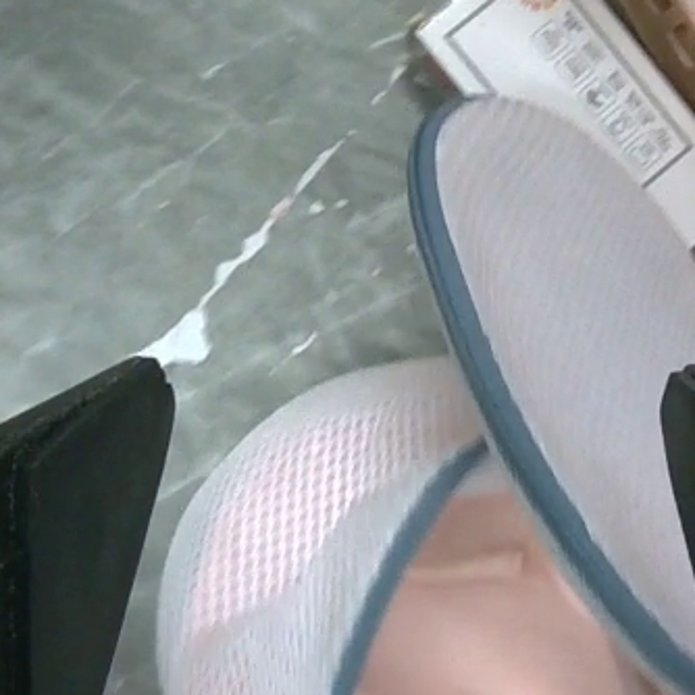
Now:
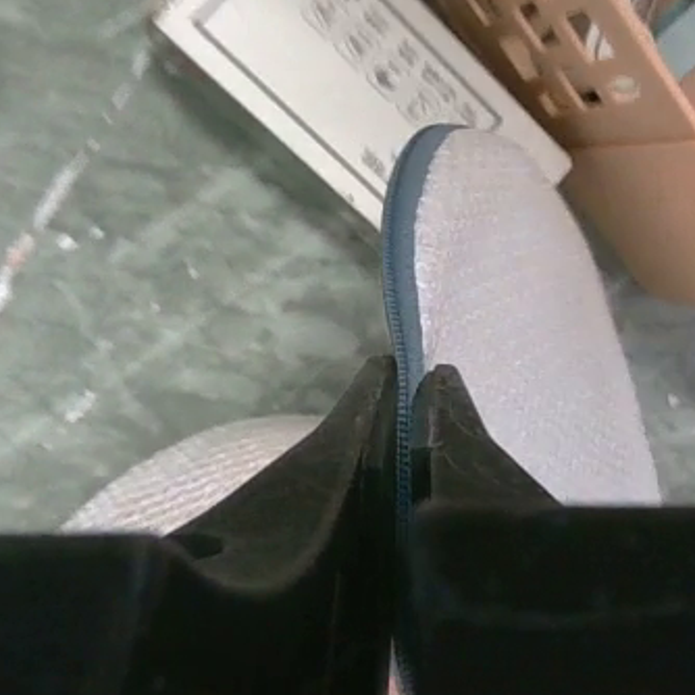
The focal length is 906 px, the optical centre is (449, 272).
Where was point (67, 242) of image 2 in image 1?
[317, 207]
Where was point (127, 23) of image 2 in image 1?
[393, 38]
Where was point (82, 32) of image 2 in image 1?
[357, 44]
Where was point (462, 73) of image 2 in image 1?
[662, 104]
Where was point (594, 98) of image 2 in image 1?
out of view
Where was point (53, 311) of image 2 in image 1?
[296, 260]
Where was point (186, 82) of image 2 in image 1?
[430, 90]
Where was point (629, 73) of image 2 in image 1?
out of view
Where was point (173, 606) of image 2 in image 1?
on the gripper
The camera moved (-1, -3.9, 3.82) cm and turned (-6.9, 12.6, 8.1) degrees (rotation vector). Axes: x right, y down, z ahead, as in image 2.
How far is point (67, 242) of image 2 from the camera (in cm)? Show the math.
Same point in image 1: (317, 207)
Lens distortion: small
Corrected for the turn = (317, 207) rotated by (6.9, -12.6, -8.1) degrees = (83, 124)
Parallax in y = 124 - 242 = -118 px
Pixels from centre = 124 - 272 = -148 px
Depth = (focal length × move down - pixels from centre × move ahead) / parallax = (906 × (-3.9) - (-148) × 3.82) / (-118) = (-3533.4 - (-565.36)) / (-118) = -2968.04 / (-118) = 25.2 cm
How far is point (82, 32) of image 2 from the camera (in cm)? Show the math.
Same point in image 1: (357, 44)
Lens distortion: small
Corrected for the turn = (357, 44) rotated by (6.9, -12.6, -8.1) degrees = (97, -60)
Parallax in y = -60 - 32 = -92 px
Pixels from centre = -60 - 272 = -332 px
Depth = (focal length × move down - pixels from centre × move ahead) / parallax = (906 × (-3.9) - (-332) × 3.82) / (-92) = (-3533.4 - (-1268.24)) / (-92) = -2265.16 / (-92) = 24.6 cm
